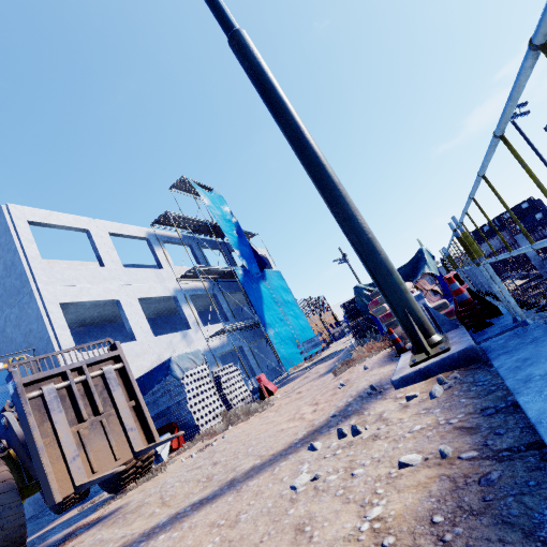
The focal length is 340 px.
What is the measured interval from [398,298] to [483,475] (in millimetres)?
2963

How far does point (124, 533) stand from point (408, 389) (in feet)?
13.0

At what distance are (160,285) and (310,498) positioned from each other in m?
18.1

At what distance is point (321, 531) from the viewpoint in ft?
6.12

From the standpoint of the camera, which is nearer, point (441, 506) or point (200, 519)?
point (441, 506)

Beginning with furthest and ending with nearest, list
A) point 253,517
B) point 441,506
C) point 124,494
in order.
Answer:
point 124,494 > point 253,517 > point 441,506

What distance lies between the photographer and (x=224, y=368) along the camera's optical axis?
13067 mm

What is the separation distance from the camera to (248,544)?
2154 millimetres

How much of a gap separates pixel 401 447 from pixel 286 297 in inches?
1039

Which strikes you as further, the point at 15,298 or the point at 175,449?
the point at 15,298

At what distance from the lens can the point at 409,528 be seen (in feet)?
5.00

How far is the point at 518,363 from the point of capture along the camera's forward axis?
2.77m

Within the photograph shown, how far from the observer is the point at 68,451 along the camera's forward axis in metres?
5.25

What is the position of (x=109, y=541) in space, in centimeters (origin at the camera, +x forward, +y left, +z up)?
(418, 206, -337)

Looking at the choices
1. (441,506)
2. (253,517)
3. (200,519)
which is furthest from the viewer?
(200,519)

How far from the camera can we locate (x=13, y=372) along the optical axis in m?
5.30

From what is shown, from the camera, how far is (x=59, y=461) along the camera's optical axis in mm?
5340

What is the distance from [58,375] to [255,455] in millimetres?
3851

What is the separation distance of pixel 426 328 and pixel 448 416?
1995mm

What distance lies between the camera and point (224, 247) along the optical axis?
1121 inches

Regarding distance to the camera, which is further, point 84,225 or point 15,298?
point 84,225

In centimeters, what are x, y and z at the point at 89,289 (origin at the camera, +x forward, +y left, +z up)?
(1515, 818, -72)

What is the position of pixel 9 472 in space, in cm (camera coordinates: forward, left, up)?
(601, 476, -360)
